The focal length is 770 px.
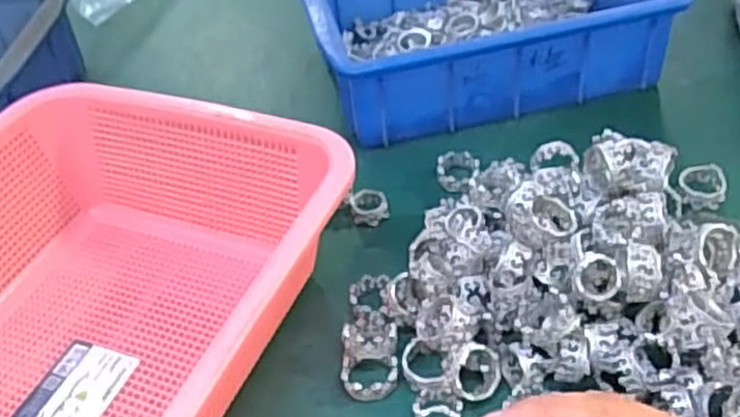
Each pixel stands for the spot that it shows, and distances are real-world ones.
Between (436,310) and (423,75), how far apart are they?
16.7 cm

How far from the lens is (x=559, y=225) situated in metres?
0.400

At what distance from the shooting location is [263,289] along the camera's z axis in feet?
1.084

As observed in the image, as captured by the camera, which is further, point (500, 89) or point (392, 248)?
point (500, 89)

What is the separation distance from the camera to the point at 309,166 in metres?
0.415

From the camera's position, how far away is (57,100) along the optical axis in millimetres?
457

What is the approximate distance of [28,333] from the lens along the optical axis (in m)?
0.427

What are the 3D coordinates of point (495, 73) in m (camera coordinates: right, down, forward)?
(0.083, -0.089, 0.502)

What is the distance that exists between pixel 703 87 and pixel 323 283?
12.04 inches

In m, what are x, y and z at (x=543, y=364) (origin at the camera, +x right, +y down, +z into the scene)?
(0.083, 0.075, 0.367)

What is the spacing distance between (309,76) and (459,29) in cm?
12.2

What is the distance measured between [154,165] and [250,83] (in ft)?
0.499

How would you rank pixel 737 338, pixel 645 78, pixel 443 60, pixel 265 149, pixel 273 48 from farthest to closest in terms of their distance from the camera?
1. pixel 273 48
2. pixel 645 78
3. pixel 443 60
4. pixel 265 149
5. pixel 737 338

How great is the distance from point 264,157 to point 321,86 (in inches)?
6.70

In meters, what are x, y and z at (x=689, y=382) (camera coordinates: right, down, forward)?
(0.146, 0.079, 0.349)

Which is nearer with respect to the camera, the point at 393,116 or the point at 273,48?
the point at 393,116

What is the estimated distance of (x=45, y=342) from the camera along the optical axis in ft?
1.383

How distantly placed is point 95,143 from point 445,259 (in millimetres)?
232

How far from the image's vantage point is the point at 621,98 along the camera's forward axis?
0.532 meters

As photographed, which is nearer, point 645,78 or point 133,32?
point 645,78

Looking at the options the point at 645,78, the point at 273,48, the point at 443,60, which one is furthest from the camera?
the point at 273,48

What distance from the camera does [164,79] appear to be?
61.3 cm

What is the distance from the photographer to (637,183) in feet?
1.299
